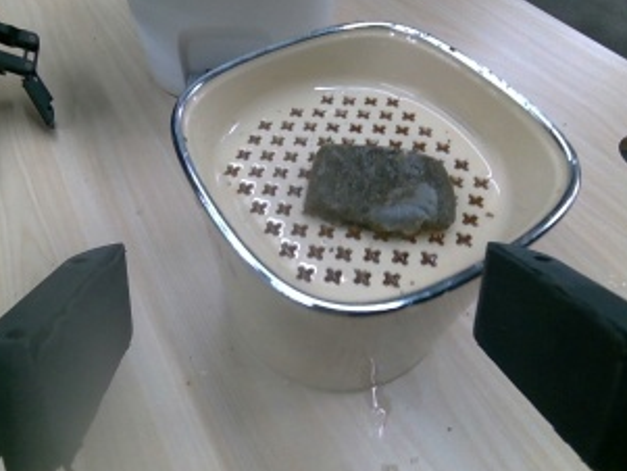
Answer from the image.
(1) What's the depth of pixel 367,109 in this frame?
Solution: It's about 23.4 cm away.
(2) Find the depth of pixel 84,76.
Solution: The camera is 40.1 cm from pixel 84,76.
(3) Checking: how far is pixel 436,365 from my camera right now?
Solution: It's 26.6 cm away.
(4) Would you say pixel 559,169 or pixel 605,28 is farther from the camera?
Solution: My answer is pixel 605,28.
(5) Work out how far pixel 398,428 is from the camera's viewpoint.
Solution: That's 24.6 cm.
(6) Camera distance of pixel 607,403?
Solution: Estimated at 7.2 cm.
